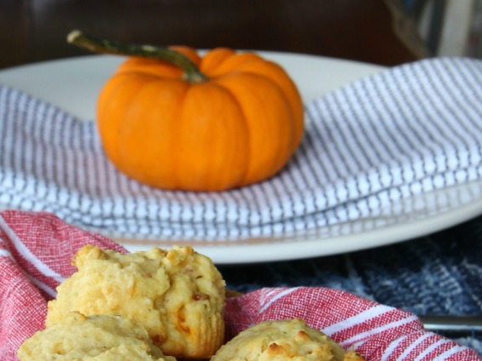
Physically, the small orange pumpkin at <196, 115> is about 3.5 inches in length.
